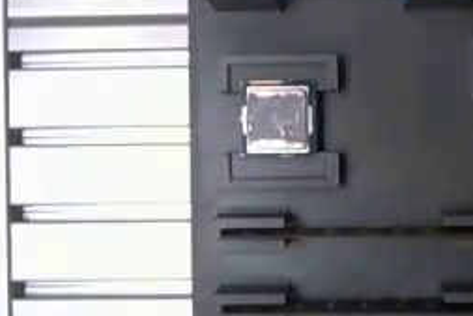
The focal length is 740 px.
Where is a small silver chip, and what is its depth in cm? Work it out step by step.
Location: (275, 114)
Endpoints: (242, 119), (313, 119)
Apparent size = 313 − 242 = 71 px
Actual size ≈ 3.4 cm
Depth = focal length × actual size / apparent size = 740 × 3.4 / 71 = 35.4 cm
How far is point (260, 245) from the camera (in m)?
0.365
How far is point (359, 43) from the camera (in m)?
0.366
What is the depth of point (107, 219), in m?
0.377
